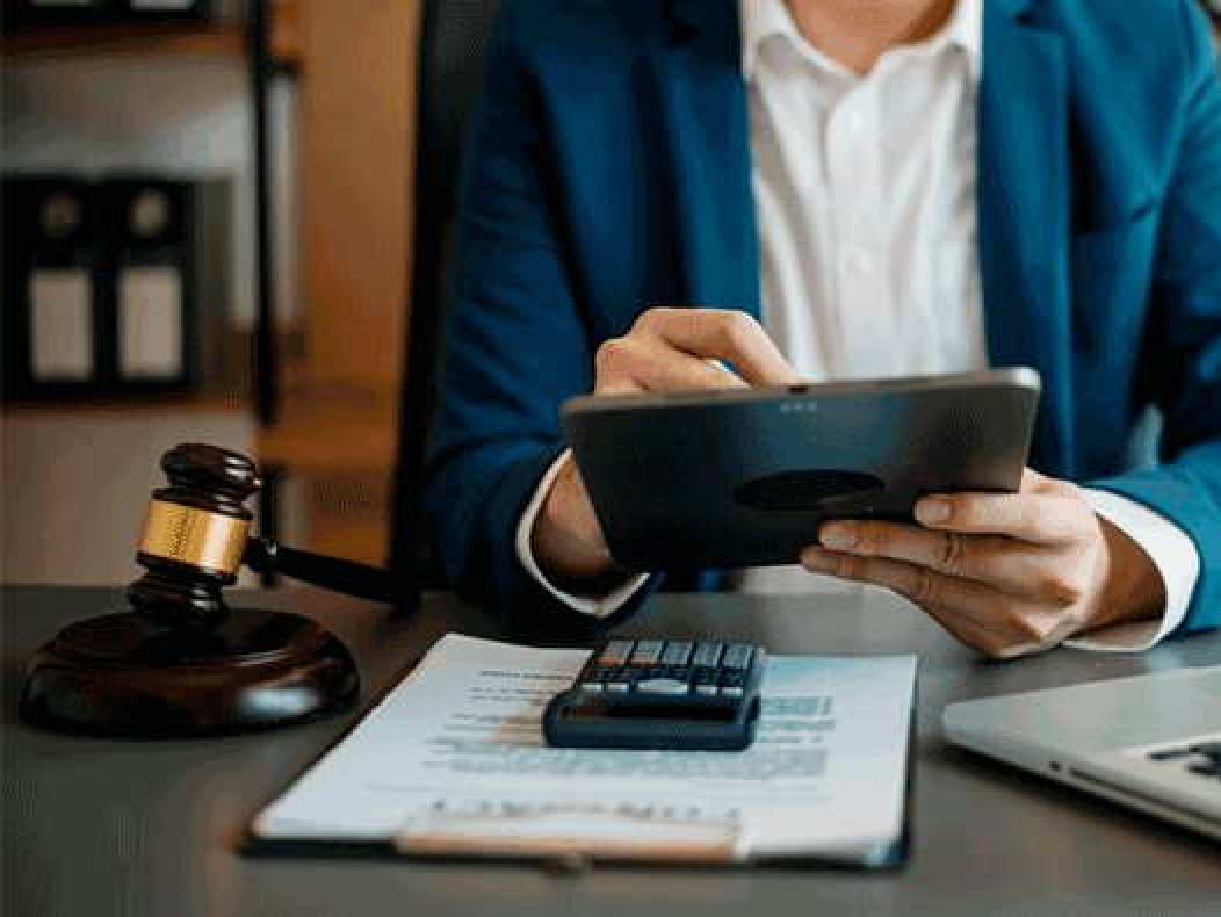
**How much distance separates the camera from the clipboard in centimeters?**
97.9 cm

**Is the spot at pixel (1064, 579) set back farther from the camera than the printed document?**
yes

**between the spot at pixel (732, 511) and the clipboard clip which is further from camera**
the spot at pixel (732, 511)

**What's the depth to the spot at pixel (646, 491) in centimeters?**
118.4 cm

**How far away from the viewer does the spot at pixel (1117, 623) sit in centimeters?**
134.6 cm

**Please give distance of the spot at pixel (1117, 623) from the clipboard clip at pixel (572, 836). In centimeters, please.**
45.7 cm

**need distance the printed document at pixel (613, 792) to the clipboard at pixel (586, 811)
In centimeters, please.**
2.5 cm

